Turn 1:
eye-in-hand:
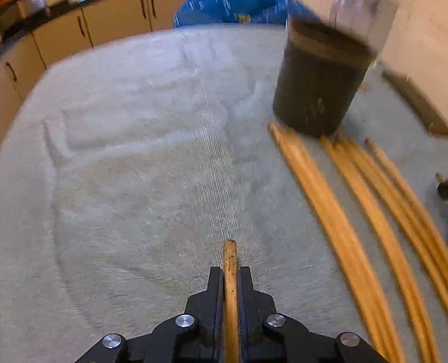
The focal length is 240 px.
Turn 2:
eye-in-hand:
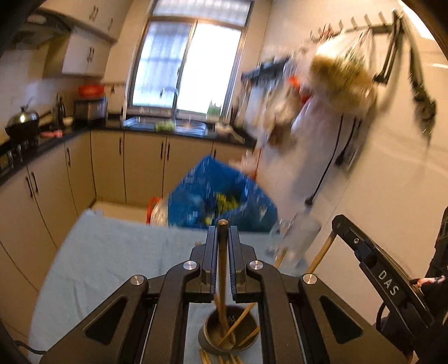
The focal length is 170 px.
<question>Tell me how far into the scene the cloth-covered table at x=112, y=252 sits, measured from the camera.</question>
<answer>Its depth is about 341 mm.</answer>
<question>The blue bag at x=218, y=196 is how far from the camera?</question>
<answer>Around 805 mm.</answer>
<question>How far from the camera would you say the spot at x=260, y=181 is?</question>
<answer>I'd estimate 1204 mm.</answer>
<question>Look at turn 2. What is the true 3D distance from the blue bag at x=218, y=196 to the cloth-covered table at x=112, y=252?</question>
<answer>It's about 543 mm.</answer>
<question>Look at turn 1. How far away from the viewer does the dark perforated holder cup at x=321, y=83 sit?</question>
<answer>Estimated at 174 mm.</answer>
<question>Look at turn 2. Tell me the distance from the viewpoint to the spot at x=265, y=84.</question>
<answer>Roughly 1216 mm from the viewpoint.</answer>
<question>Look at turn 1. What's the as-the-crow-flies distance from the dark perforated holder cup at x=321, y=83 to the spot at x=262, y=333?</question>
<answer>About 184 mm apart.</answer>
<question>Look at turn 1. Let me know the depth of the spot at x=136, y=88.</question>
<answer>Looks like 273 mm.</answer>
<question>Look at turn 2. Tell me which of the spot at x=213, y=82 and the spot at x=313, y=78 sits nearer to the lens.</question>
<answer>The spot at x=313, y=78, I think.</answer>
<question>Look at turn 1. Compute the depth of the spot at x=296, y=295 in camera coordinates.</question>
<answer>It's about 136 mm away.</answer>
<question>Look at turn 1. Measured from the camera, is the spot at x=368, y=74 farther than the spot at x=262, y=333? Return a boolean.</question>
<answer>True</answer>
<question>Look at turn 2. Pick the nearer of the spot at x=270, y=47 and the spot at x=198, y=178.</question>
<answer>the spot at x=198, y=178</answer>
